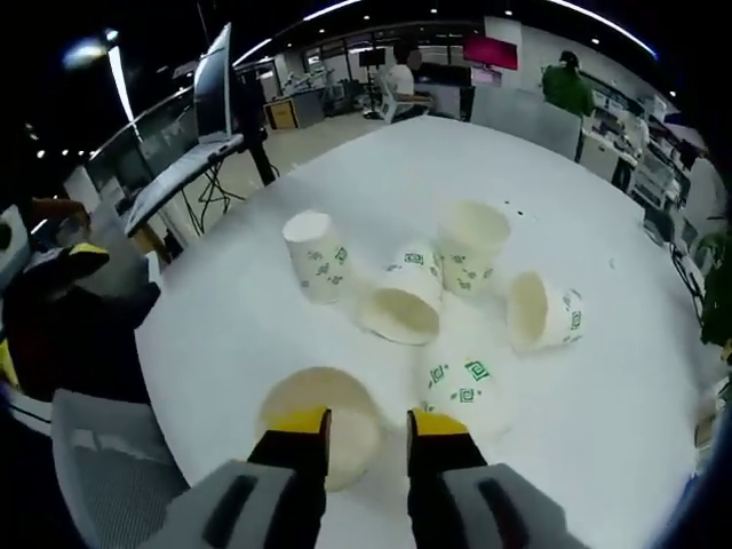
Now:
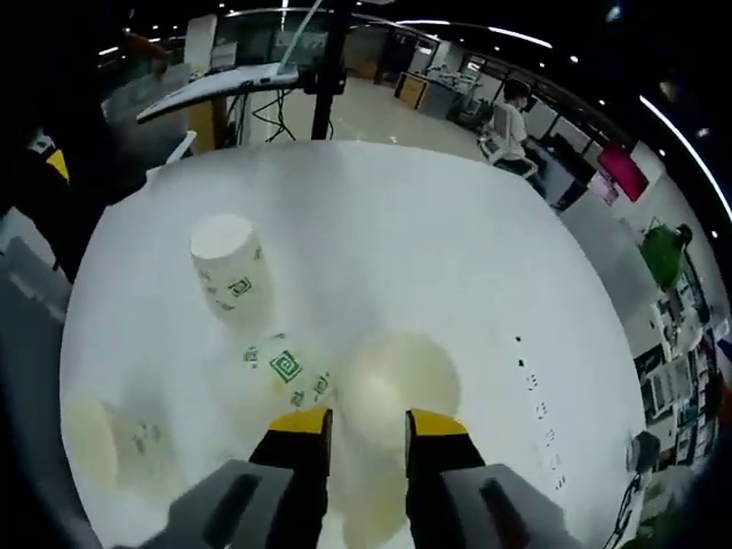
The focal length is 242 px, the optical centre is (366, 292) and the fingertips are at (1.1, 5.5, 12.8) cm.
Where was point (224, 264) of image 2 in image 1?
[325, 240]
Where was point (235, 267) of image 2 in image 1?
[331, 238]
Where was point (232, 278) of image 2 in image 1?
[335, 247]
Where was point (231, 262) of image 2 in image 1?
[328, 236]
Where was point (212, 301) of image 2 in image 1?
[320, 285]
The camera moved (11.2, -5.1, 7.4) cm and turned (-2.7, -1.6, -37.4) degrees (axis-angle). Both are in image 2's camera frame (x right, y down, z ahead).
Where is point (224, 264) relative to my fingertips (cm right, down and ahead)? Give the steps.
Match in image 1: (325, 240)
Lens distortion: too large to triangulate
Depth ≈ 14.8 cm
Right of the camera ≈ -10.0 cm
Down from the camera ≈ -2.0 cm
Offset = (right, down, depth) - fingertips = (-10.0, -2.0, 14.8) - (1.1, 5.5, 12.8) = (-11.1, -7.5, 2.0) cm
Would the fingertips close on that exact spot? no
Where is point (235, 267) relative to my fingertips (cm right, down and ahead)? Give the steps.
Match in image 1: (331, 238)
Lens distortion: too large to triangulate
Depth ≈ 15.5 cm
Right of the camera ≈ -9.5 cm
Down from the camera ≈ -1.9 cm
Offset = (right, down, depth) - fingertips = (-9.5, -1.9, 15.5) - (1.1, 5.5, 12.8) = (-10.6, -7.4, 2.7) cm
Would the fingertips close on that exact spot? no
